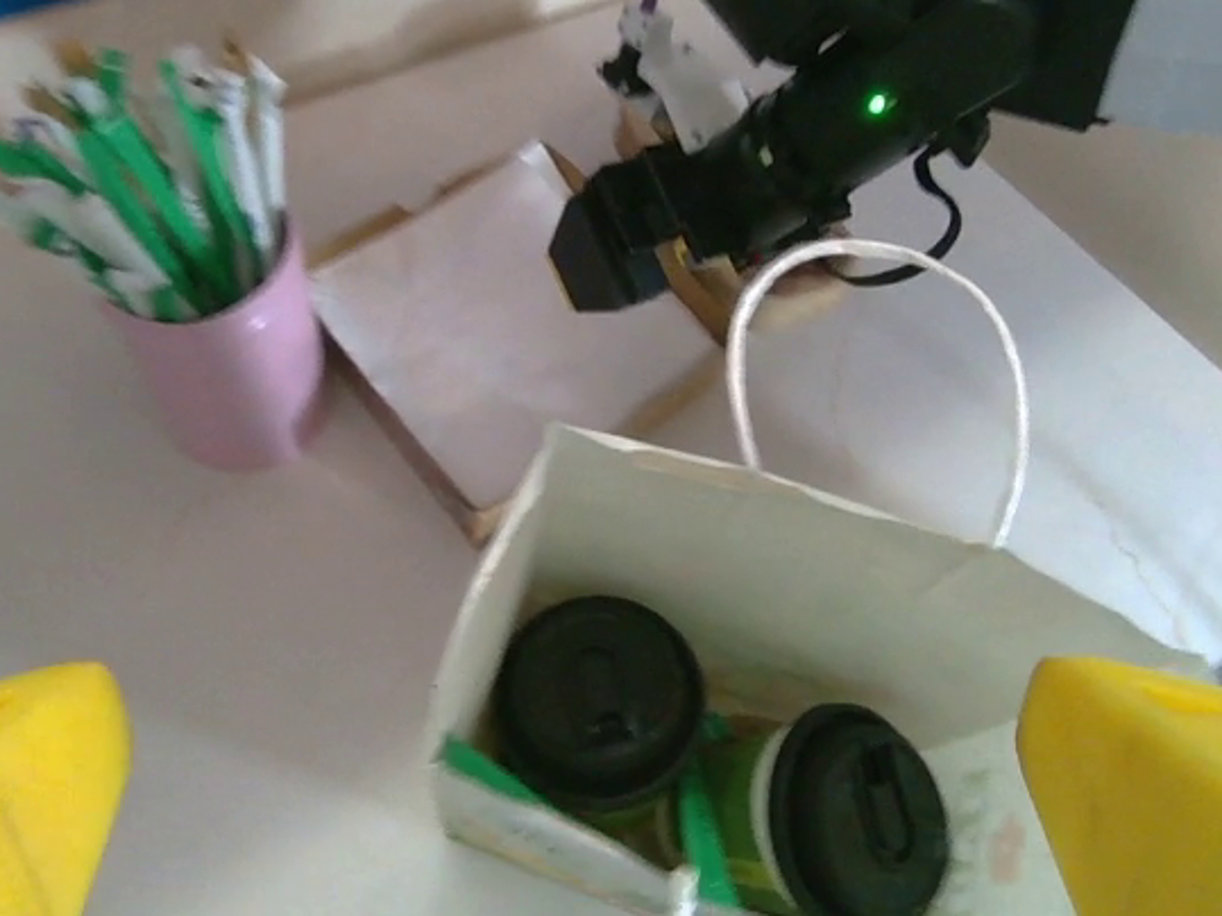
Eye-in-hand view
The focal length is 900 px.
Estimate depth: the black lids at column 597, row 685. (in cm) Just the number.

36.1

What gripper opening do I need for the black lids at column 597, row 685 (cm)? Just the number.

8.6

